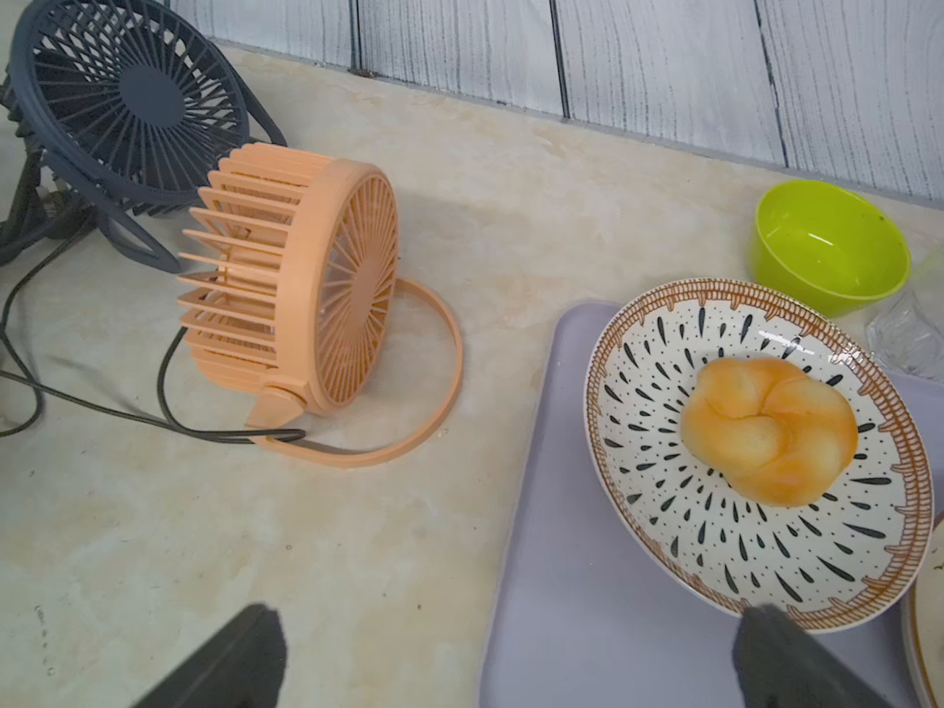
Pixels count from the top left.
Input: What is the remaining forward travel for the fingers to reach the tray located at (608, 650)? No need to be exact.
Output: The tray located at (608, 650) lies ahead of the gripper tips, along the gripper axis, by 10 cm.
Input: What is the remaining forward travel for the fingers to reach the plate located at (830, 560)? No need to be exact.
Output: The plate located at (830, 560) lies ahead of the gripper tips, along the gripper axis, by 13 cm.
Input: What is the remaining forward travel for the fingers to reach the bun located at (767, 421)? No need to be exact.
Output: The bun located at (767, 421) lies ahead of the gripper tips, along the gripper axis, by 17 cm.
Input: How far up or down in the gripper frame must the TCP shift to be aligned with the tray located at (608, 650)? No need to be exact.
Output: The gripper's vertical error to the tray located at (608, 650), expressed in its own frame, is 16 cm down.
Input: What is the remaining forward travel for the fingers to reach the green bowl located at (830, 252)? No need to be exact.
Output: The green bowl located at (830, 252) lies ahead of the gripper tips, along the gripper axis, by 32 cm.
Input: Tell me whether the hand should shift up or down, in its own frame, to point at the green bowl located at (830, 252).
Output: In the gripper's own frame, the vertical direction toward the green bowl located at (830, 252) is down.
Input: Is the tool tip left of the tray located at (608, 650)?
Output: Yes
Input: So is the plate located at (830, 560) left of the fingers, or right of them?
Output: Measured against the claw, the plate located at (830, 560) lies right.
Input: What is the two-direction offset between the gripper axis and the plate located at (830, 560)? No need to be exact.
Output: The sideways and vertical offset from the gripper's axis to the plate located at (830, 560) is 17 cm to the right and 13 cm down.
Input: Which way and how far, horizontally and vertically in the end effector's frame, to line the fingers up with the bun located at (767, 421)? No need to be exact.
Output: The sideways and vertical offset from the gripper's axis to the bun located at (767, 421) is 14 cm to the right and 8 cm down.
